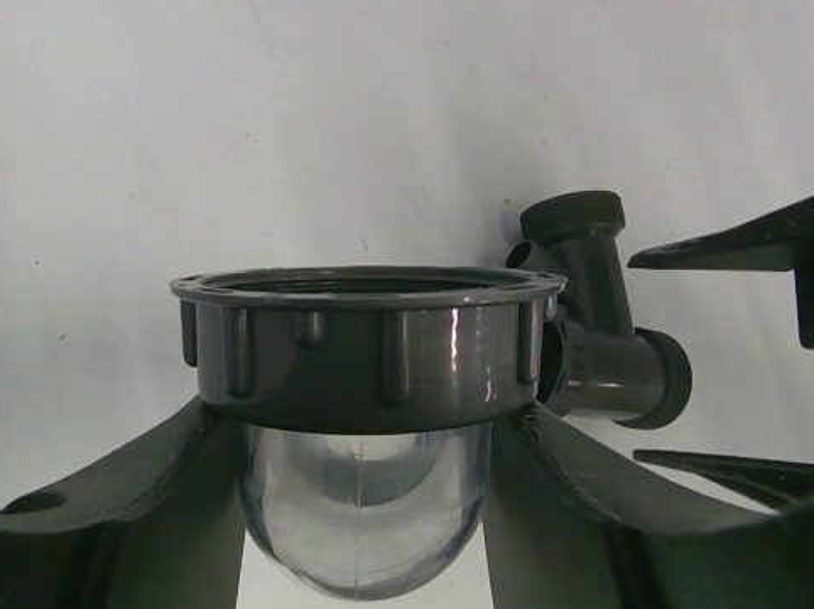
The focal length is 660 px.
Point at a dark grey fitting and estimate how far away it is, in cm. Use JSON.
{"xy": [352, 348], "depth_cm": 9.6}
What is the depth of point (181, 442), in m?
0.098
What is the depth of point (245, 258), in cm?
31.9
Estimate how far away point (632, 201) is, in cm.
45.1
